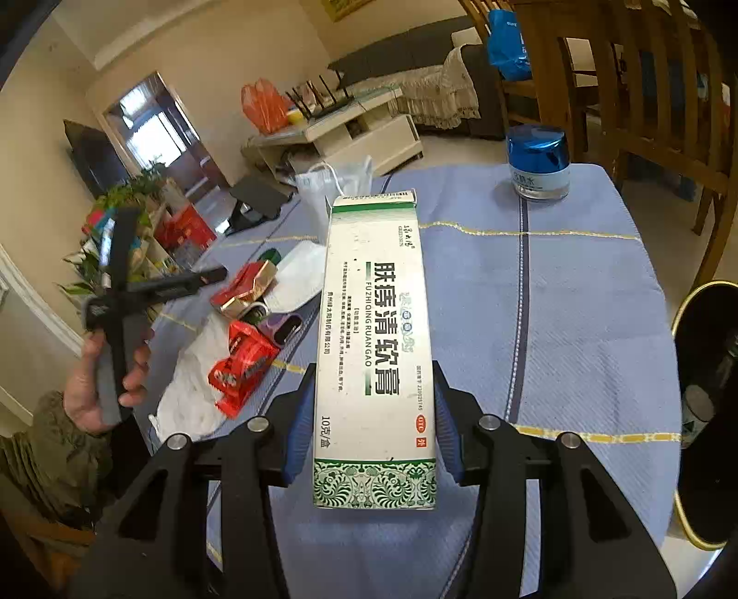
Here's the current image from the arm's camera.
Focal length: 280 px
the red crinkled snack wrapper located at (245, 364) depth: 20 cm.
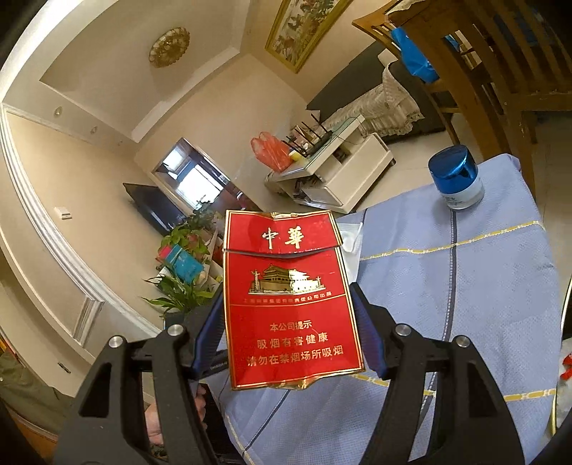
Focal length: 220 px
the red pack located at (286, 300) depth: 11 cm.
